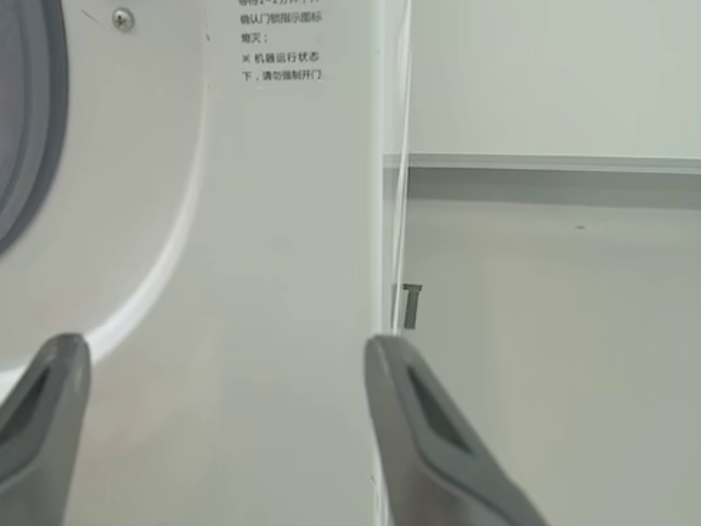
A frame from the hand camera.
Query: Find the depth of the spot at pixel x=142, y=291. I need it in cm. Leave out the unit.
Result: 33.1
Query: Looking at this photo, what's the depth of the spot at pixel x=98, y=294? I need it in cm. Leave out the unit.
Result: 34.1
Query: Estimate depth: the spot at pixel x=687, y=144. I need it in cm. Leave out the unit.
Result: 90.1
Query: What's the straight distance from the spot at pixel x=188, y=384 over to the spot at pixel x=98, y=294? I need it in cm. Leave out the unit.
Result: 6.5
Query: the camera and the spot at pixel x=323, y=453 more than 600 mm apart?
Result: No
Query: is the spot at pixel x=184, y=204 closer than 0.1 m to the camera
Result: No
